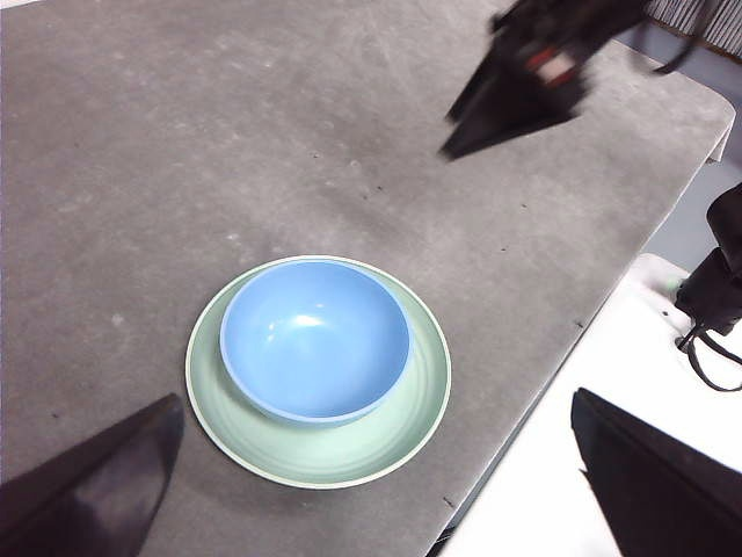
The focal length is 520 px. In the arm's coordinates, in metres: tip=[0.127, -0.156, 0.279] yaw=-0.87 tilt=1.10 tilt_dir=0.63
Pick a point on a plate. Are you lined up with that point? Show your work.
Plate: at (423, 384)
Spot straight below the gripper: below the image
Gap right in the image ≈ 0.067 m
Gap up in the image ≈ 0.160 m
Image right, in the arm's axes = (cos(yaw), sin(yaw)) = (cos(-0.87), sin(-0.87)) = (0.645, -0.764)
Image up, in the arm's axes = (-sin(yaw), cos(yaw)) = (0.764, 0.645)
Move = gap right × image right + gap up × image up = 0.067 × (0.645, -0.764) + 0.160 × (0.764, 0.645) = (0.165, 0.052) m
Goal = tip + move = (0.127, -0.156) + (0.165, 0.052) = (0.292, -0.104) m
Length of the move = √(0.165² + 0.052²) = 0.173 m
Lined up (within 0.02 m)? 0.173 ≥ 0.02, so no
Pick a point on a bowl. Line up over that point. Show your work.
Bowl: at (314, 337)
Spot straight below the gripper: below the image
Gap right in the image ≈ -0.023 m
Gap up in the image ≈ 0.199 m
Image right, in the arm's axes = (cos(yaw), sin(yaw)) = (cos(-0.87), sin(-0.87)) = (0.645, -0.764)
Image up, in the arm's axes = (-sin(yaw), cos(yaw)) = (0.764, 0.645)
Move = gap right × image right + gap up × image up = -0.023 × (0.645, -0.764) + 0.199 × (0.764, 0.645) = (0.137, 0.146) m
Goal = tip + move = (0.127, -0.156) + (0.137, 0.146) = (0.264, -0.010) m
Length of the move = √(0.137² + 0.146²) = 0.200 m
Lined up already (within 0.02 m)? 0.200 ≥ 0.02, so no
